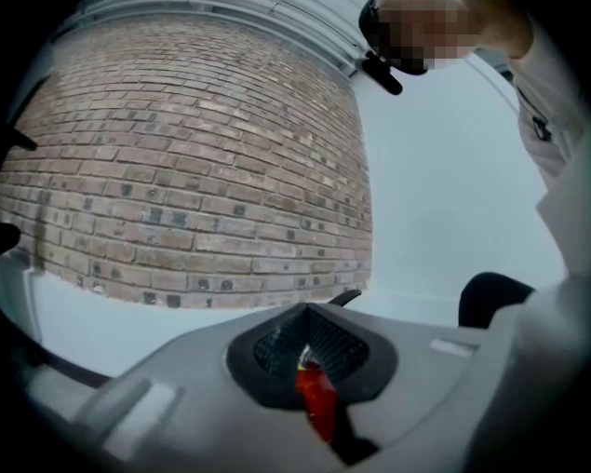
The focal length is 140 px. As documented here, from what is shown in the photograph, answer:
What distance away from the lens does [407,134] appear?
2.027 feet

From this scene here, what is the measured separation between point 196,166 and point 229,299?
1.415 ft

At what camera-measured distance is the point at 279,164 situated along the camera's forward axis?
0.514m

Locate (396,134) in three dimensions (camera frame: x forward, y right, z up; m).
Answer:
(0.686, 0.672, 0.690)

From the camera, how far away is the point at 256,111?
0.469m

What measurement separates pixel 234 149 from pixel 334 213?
19.73 inches

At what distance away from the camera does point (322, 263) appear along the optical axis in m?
0.589

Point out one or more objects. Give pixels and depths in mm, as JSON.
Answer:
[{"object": "brick wall", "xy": [182, 166], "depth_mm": 341}]

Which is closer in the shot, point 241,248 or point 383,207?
point 241,248

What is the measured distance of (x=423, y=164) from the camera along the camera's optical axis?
0.558 metres

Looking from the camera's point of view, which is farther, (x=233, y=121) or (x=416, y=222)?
(x=416, y=222)

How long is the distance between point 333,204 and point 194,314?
692mm

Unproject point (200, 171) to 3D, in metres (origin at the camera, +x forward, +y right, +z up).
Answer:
(0.370, -0.300, 0.202)

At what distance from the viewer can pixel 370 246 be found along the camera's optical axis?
0.792m

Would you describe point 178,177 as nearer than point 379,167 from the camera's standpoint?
Yes

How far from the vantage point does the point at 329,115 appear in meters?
0.711

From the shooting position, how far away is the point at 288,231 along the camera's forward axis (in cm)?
51.6

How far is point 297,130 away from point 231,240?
577 millimetres
